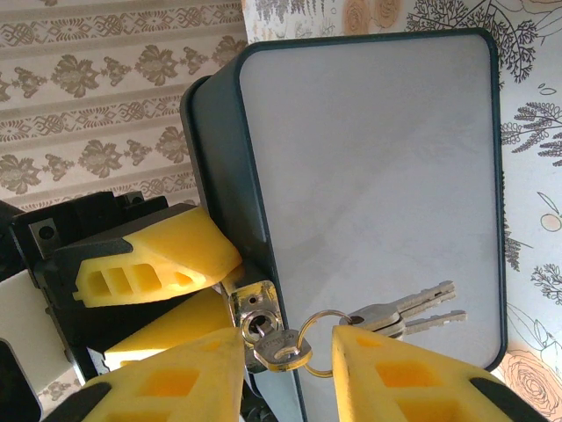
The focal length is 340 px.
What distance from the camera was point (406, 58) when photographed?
131 mm

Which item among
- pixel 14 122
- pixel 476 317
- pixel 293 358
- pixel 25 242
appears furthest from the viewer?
pixel 14 122

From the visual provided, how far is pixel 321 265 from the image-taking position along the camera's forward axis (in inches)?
5.08

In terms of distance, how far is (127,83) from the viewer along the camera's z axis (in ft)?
1.97

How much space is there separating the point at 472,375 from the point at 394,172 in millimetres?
87

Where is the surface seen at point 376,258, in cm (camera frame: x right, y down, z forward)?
(3.8, 2.0, 13.9)

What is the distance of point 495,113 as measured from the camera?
0.15 metres

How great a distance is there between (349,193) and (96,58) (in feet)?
2.03

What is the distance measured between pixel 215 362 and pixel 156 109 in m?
0.63

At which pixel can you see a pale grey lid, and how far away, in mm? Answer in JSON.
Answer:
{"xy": [378, 176], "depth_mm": 134}

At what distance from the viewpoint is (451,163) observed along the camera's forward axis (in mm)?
149

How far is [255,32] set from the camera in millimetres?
511

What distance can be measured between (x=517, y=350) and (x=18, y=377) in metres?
0.23

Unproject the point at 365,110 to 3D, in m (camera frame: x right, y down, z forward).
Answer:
(0.031, -0.037, 0.128)

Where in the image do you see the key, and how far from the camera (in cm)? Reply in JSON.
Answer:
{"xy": [285, 347], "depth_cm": 10.0}

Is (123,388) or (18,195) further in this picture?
(18,195)

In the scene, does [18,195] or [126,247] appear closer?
[126,247]

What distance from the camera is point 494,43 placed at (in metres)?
0.15

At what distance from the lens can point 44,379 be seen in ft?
0.50
